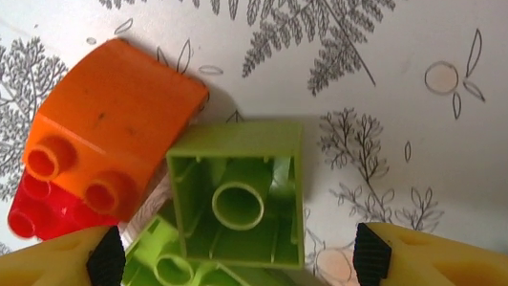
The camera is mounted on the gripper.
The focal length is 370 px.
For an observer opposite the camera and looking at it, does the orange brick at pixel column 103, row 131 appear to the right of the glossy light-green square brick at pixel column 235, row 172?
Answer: yes
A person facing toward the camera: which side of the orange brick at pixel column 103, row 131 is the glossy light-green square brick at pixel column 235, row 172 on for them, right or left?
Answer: left
